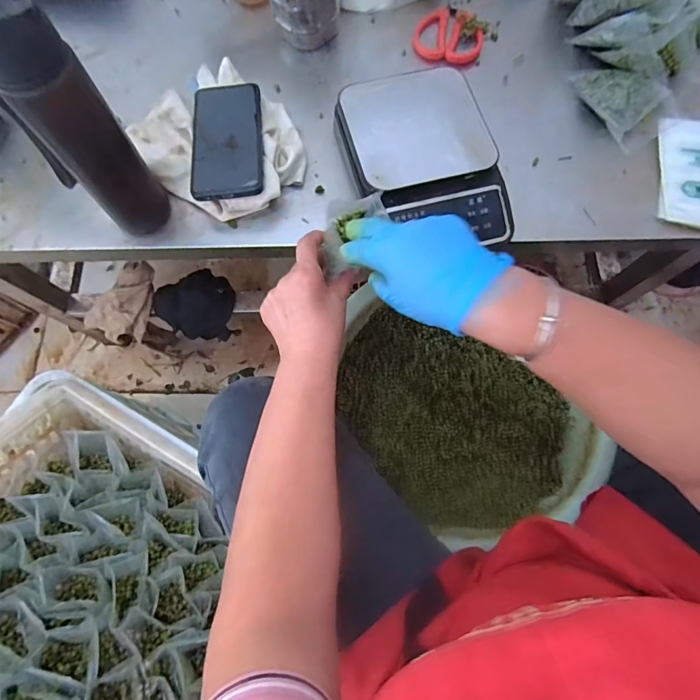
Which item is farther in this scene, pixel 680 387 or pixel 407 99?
pixel 407 99

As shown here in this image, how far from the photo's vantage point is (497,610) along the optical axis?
0.37 meters

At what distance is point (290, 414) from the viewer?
338mm

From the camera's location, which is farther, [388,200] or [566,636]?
[388,200]

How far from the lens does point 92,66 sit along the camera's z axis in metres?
0.55

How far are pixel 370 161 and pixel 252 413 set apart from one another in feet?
0.93

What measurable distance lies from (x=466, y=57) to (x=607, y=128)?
199 mm

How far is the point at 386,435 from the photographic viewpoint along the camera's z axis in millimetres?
555

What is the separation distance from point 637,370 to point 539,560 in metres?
0.24

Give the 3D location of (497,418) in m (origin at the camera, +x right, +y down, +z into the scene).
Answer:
(0.200, 0.093, 0.566)

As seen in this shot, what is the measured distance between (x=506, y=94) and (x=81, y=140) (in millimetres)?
479

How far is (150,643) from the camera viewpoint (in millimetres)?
488

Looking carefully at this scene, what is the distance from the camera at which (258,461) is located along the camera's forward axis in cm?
33.8

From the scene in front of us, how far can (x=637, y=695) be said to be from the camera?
191mm

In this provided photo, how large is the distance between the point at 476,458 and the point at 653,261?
13.45 inches

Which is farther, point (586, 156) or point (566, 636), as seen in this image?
point (586, 156)

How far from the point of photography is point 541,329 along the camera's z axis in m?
0.27

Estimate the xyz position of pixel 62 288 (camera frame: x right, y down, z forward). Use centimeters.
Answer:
(-48.2, -10.3, 69.9)

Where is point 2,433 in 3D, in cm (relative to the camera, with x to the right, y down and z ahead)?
(-43.5, 10.5, 52.2)

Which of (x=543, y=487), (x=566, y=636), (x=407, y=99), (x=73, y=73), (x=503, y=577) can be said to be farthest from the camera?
(x=543, y=487)

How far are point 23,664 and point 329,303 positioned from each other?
0.47m

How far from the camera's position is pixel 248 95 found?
505 mm

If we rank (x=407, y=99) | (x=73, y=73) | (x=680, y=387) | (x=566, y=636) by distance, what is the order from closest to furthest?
(x=566, y=636), (x=680, y=387), (x=73, y=73), (x=407, y=99)
